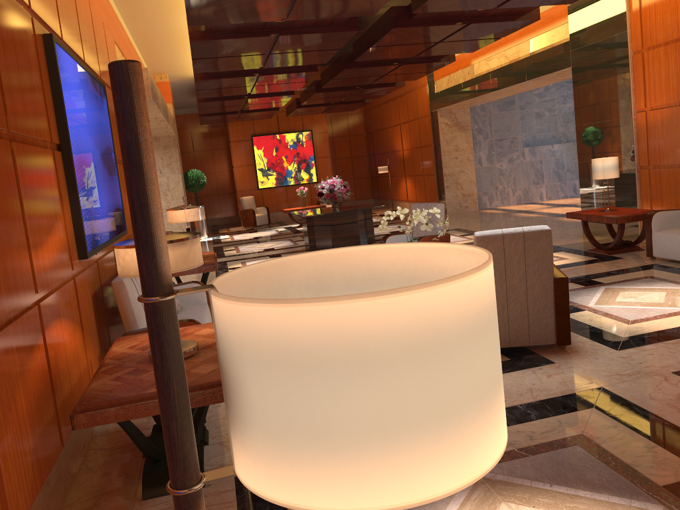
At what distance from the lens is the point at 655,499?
2496mm

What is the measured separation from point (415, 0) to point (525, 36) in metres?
4.73

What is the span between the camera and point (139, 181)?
0.55 meters

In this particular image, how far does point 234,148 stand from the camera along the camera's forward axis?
1887cm

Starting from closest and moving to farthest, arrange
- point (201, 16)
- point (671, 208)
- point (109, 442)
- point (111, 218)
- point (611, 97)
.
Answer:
point (109, 442) < point (111, 218) < point (201, 16) < point (671, 208) < point (611, 97)

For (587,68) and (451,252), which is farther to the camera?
(587,68)

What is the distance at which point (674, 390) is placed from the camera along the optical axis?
11.6ft

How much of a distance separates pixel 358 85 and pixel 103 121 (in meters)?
9.00

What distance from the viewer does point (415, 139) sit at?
17.1 m

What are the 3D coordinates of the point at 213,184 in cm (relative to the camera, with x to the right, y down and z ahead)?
(-451, -166, 2096)

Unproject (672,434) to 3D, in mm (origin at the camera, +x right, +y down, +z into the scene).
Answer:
(1703, 1041, 3014)

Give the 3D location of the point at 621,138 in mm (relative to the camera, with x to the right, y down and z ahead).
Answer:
(4122, -1363, 8625)

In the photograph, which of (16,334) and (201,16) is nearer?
(16,334)

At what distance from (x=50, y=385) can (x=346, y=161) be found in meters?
19.4

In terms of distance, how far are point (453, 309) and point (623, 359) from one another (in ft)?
13.5

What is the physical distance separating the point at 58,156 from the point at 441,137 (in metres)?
12.7

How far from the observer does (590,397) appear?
11.7ft

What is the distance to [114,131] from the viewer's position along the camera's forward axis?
6.27 m

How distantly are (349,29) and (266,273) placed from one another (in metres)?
7.43

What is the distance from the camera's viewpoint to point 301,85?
12.0 metres

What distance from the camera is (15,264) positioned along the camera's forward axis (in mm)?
2648

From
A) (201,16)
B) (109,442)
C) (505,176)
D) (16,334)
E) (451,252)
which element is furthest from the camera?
(505,176)
